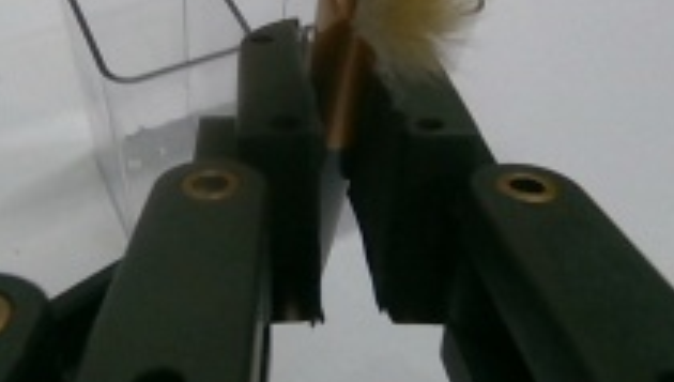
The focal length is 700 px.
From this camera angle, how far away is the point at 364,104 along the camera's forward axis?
4.08 inches

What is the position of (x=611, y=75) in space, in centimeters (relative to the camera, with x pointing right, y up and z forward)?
(13.3, 5.7, 34.6)

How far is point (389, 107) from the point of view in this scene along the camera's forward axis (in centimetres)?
9.2

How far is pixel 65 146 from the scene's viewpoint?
0.278 m

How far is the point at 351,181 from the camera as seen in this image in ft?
0.359

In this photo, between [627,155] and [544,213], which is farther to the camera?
[627,155]

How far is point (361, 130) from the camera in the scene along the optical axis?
0.342 ft

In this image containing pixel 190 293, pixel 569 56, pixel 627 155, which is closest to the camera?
pixel 190 293

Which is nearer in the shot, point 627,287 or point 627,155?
point 627,287

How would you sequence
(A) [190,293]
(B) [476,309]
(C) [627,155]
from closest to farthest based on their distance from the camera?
(A) [190,293]
(B) [476,309]
(C) [627,155]

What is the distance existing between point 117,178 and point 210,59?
83 mm

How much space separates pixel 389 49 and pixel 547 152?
0.776 ft

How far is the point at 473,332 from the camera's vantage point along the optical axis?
87 mm

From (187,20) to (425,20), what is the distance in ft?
0.569

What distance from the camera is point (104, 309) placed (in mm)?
62

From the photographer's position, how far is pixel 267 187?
0.268ft

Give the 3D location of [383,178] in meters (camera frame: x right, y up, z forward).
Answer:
(0.006, 0.002, 0.094)

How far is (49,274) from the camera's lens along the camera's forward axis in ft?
0.814

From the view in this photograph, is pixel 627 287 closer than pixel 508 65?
Yes

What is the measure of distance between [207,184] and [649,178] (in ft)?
0.911

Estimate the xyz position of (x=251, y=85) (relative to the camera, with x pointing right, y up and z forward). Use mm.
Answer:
(-12, 15, 98)

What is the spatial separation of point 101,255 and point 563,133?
20.7 centimetres

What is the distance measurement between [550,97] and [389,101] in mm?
259
